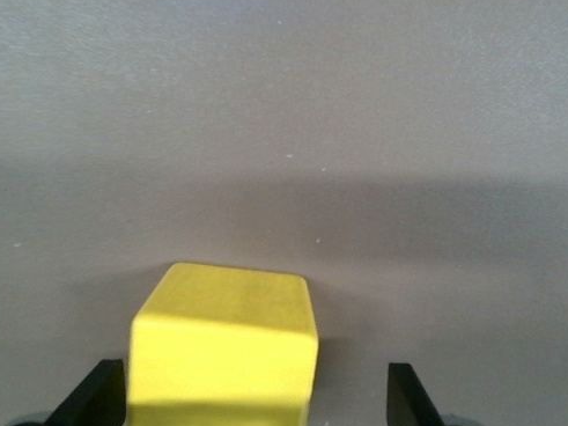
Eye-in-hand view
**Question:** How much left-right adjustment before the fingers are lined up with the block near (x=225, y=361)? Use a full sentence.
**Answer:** The sideways correction needed to align the end effector with the block near (x=225, y=361) is 7 millimeters left.

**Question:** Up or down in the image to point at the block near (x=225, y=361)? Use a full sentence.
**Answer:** For the jaws to point directly at the block near (x=225, y=361), the camera frame direction is up.

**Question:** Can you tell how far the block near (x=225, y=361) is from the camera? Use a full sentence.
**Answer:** Along the camera's viewing axis, the block near (x=225, y=361) is 117 millimeters out.

